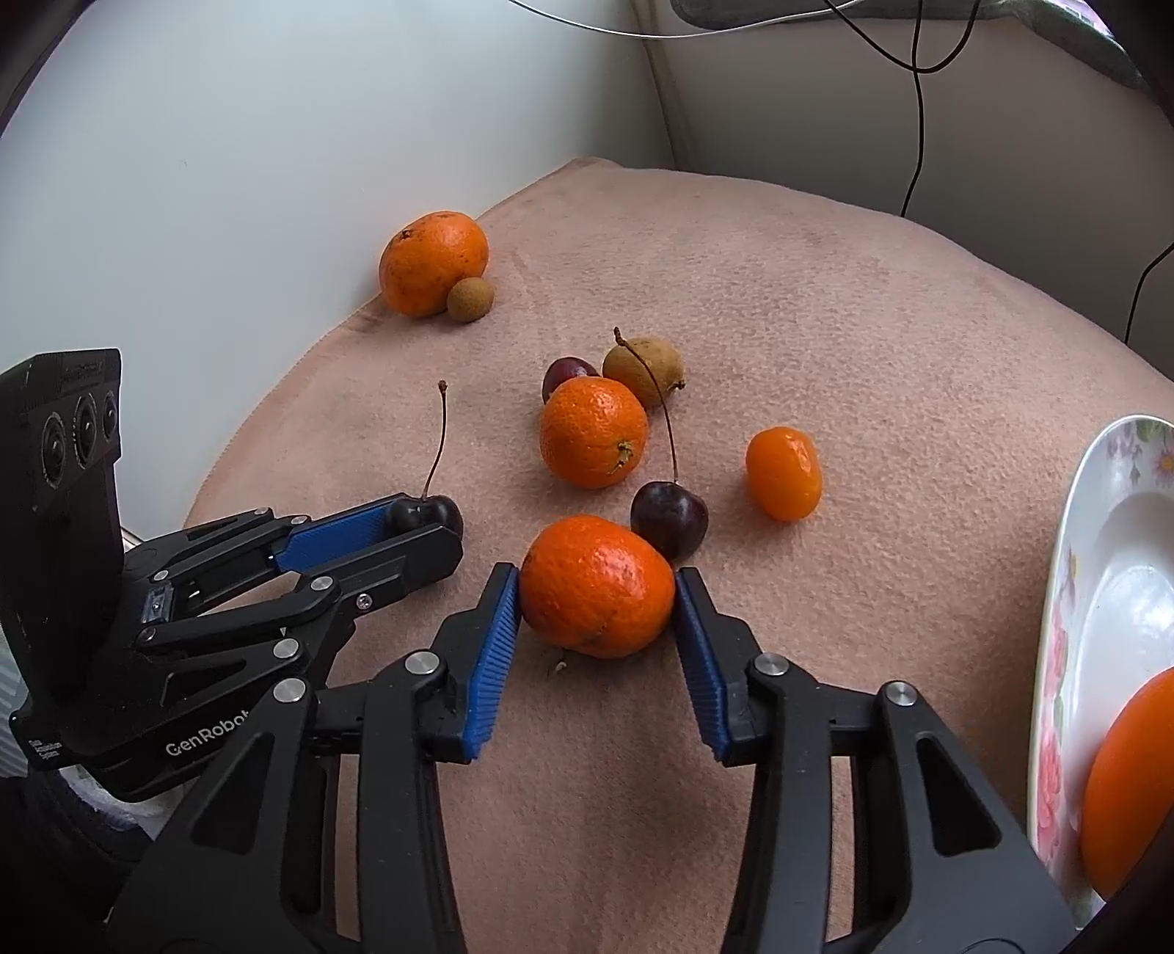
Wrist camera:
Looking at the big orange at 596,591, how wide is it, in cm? 3.8 cm
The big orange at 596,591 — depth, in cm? 9.8 cm
